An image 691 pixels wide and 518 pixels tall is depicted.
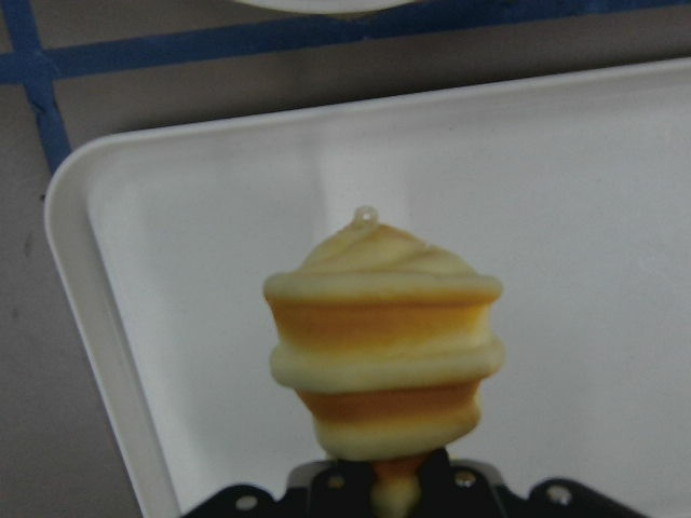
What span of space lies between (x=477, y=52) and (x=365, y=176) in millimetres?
58

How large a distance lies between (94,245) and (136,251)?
0.016 metres

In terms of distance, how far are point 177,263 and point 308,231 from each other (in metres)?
0.053

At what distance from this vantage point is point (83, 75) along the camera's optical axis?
17.5 cm

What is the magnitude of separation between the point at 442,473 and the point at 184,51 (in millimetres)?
156

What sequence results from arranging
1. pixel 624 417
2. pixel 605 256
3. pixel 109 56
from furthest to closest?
pixel 624 417 > pixel 605 256 > pixel 109 56

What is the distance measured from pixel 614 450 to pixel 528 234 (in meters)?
0.116

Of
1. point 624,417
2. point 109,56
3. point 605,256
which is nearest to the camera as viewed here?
point 109,56

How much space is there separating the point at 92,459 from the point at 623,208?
0.253m

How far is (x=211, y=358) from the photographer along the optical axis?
21.0 cm

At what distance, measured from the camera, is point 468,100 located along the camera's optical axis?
17.6 centimetres

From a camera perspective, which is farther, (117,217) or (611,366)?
(611,366)

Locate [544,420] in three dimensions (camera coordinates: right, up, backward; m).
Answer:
(0.086, -0.073, -0.222)

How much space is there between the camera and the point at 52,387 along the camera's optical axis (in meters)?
0.216

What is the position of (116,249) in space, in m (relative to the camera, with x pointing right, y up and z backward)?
(-0.092, 0.002, -0.194)

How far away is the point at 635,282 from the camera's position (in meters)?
0.201

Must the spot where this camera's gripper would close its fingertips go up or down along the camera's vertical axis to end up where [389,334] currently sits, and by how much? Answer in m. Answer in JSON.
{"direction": "up", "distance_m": 0.043}

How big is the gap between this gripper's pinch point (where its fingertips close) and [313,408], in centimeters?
5.6

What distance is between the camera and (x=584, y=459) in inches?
9.03

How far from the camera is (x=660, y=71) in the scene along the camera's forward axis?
171mm

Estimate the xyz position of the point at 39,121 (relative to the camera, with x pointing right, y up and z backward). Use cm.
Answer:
(-11.3, 4.9, -18.0)

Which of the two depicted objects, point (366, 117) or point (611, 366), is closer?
point (366, 117)

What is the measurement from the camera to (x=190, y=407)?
0.716 ft

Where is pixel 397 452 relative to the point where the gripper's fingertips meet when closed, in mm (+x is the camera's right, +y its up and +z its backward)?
(-1, 16, 48)

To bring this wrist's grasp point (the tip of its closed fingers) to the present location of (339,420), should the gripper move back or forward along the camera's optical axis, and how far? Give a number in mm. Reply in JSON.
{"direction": "back", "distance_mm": 49}

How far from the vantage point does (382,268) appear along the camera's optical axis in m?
0.113

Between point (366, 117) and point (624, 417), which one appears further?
point (624, 417)
